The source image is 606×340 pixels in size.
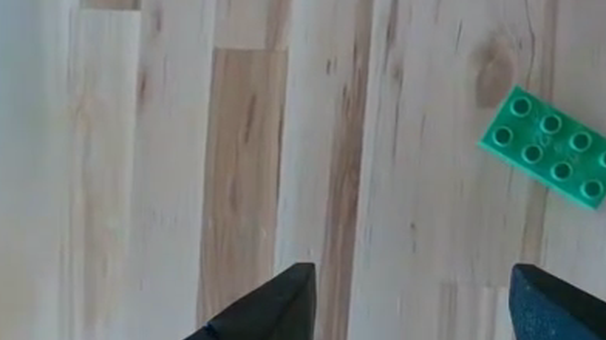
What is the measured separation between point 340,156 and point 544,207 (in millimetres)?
110

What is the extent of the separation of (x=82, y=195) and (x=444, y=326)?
0.219m

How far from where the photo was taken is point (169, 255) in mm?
295

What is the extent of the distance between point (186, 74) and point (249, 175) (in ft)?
0.218

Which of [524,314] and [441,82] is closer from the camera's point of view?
[524,314]

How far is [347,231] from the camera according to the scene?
0.879 ft

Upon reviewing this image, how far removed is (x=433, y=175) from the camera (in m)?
0.256

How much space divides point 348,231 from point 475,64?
110 mm

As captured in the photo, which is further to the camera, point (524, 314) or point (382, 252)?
point (382, 252)

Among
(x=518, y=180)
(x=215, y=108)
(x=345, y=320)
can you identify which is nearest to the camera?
(x=518, y=180)

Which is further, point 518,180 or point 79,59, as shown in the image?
point 79,59

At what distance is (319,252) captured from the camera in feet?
0.892

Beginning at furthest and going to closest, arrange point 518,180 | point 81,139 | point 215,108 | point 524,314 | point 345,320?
point 81,139, point 215,108, point 345,320, point 518,180, point 524,314

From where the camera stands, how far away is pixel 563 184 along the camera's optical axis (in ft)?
0.726

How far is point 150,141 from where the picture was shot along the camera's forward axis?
0.299 metres

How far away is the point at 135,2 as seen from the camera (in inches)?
11.92

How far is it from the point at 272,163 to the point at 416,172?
7.8 cm

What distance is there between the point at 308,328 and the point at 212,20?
22.8 cm

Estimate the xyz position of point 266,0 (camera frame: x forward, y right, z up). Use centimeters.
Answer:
(28.2, -1.8, 9.1)

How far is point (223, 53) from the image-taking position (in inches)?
11.35

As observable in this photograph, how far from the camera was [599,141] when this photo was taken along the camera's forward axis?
0.714ft

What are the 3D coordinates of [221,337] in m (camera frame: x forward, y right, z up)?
(0.072, -0.011, -0.024)

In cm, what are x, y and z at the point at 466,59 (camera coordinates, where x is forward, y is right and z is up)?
(25.3, 8.4, 5.7)
